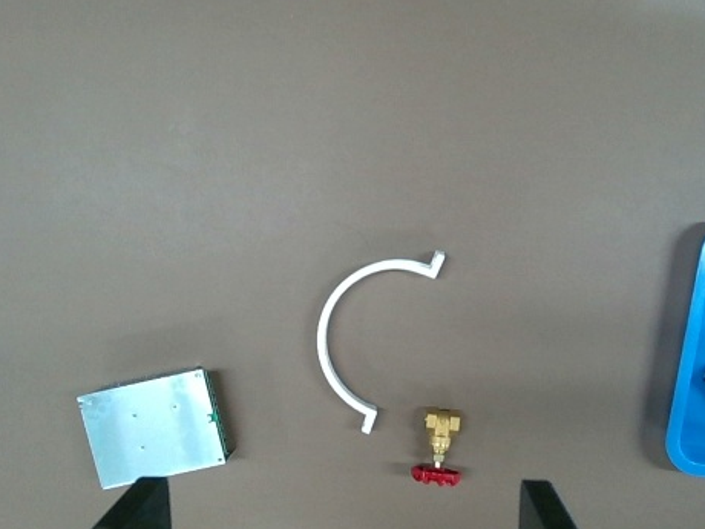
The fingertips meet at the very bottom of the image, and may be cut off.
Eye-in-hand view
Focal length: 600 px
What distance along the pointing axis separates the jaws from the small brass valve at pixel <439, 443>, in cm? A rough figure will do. 42 centimeters
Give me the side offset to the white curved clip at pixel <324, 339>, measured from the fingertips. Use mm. left 49 millimeters
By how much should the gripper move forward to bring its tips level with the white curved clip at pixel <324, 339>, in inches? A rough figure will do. 17 inches
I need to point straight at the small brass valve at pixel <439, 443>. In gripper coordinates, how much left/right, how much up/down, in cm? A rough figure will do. right 7 centimeters, down 13 centimeters
